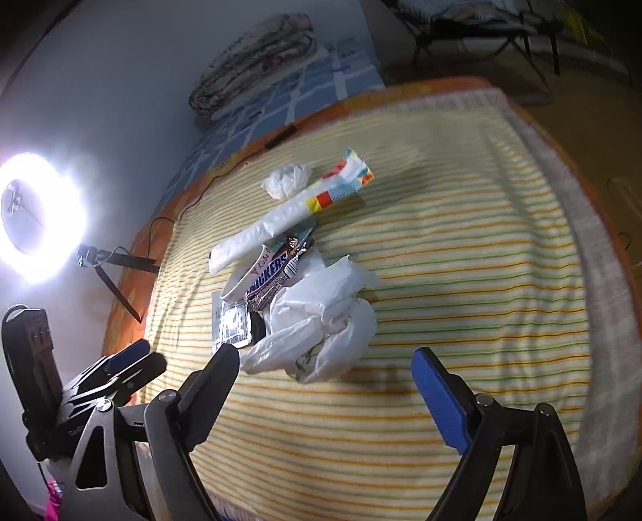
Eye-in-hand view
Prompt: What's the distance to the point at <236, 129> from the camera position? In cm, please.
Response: approximately 74.5 cm

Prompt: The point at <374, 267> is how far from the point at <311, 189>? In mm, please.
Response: approximately 96 mm

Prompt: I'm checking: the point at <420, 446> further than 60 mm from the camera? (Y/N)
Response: Y

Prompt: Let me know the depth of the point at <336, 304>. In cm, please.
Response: approximately 14.1 cm

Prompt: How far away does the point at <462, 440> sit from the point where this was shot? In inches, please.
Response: approximately 2.3 in

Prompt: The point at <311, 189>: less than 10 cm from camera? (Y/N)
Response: N

